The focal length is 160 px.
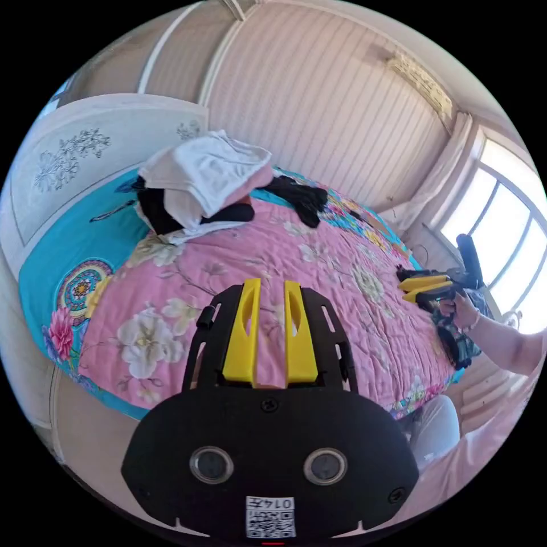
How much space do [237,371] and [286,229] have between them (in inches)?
20.91

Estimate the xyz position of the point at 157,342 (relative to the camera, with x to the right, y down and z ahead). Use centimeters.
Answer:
(-18.0, 9.5, 19.2)

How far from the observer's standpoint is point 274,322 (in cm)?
29.1

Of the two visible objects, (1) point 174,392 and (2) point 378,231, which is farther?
(2) point 378,231

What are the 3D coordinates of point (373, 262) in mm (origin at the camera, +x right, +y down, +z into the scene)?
(435, -73, 640)

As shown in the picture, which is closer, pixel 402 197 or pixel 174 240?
pixel 174 240

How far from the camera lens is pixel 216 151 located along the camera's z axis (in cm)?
29.2

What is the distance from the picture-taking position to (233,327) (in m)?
0.080

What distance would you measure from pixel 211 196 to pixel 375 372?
1.672 feet

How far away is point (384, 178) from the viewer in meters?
1.332

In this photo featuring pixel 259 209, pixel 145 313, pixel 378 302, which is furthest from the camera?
pixel 259 209

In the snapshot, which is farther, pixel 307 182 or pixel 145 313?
pixel 307 182

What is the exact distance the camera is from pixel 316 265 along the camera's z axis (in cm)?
47.5

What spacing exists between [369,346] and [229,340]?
0.378 meters

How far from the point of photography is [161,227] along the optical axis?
283 mm

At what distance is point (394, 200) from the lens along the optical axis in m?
1.499

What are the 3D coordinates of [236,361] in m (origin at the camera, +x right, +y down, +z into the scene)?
(-0.018, 0.037, 0.065)

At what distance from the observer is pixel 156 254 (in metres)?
0.292

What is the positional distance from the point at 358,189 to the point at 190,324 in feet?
6.423

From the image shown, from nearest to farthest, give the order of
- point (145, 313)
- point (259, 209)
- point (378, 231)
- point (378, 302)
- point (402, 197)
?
point (145, 313) < point (378, 302) < point (259, 209) < point (378, 231) < point (402, 197)

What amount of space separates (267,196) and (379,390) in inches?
33.09

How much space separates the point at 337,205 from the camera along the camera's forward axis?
1.078 meters

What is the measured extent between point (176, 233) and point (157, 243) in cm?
5.9
